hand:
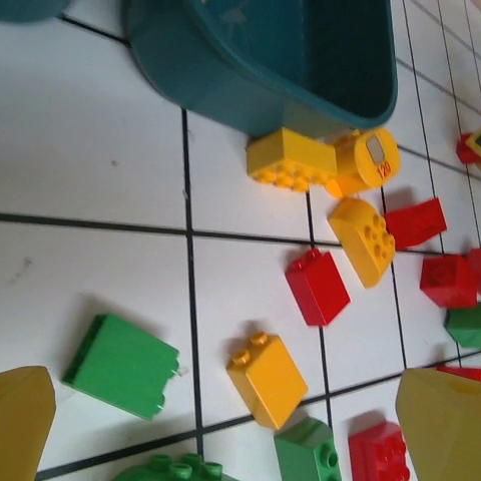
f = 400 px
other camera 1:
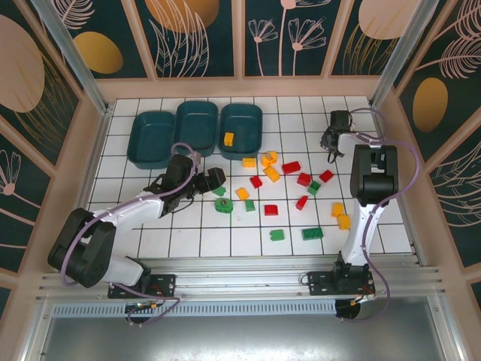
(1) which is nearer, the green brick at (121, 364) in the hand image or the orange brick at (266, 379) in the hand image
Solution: the green brick
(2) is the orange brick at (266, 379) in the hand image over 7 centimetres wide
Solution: no
